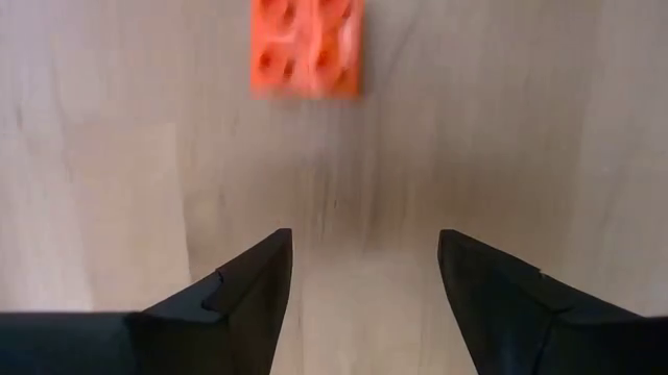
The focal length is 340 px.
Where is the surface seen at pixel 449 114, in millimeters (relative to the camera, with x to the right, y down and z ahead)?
(37, -25, 111)

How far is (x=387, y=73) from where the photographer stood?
111mm

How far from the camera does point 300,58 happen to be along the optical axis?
9.8 centimetres

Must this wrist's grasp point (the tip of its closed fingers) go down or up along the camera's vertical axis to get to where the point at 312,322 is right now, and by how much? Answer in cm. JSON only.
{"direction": "down", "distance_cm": 3.3}

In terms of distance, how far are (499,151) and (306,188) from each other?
0.067 meters

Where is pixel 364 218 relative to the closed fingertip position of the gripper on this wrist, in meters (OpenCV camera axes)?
(0.000, -0.009, 0.012)

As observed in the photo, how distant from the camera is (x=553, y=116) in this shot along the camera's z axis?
4.21 inches

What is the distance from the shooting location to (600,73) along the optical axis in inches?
4.04

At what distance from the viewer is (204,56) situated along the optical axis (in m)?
0.117

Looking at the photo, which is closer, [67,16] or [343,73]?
[343,73]

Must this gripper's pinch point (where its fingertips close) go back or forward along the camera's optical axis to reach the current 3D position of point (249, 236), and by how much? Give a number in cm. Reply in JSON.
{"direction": "forward", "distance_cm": 1.9}

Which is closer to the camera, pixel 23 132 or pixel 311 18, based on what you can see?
pixel 311 18

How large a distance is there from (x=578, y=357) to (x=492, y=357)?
28mm

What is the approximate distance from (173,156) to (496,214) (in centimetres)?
11.8

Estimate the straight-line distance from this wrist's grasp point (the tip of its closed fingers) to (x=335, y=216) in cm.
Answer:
2.0

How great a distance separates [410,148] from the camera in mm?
115

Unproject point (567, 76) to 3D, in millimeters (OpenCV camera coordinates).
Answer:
(72, -36, 104)

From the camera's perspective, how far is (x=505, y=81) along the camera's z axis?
10.7 centimetres

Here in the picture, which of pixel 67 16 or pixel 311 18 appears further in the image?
pixel 67 16

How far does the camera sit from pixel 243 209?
0.416 ft

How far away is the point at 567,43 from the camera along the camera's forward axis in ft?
0.335

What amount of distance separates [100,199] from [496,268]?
5.63 inches

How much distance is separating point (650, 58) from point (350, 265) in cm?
11.5

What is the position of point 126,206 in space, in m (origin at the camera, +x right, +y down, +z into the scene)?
(-0.083, 0.006, 0.133)
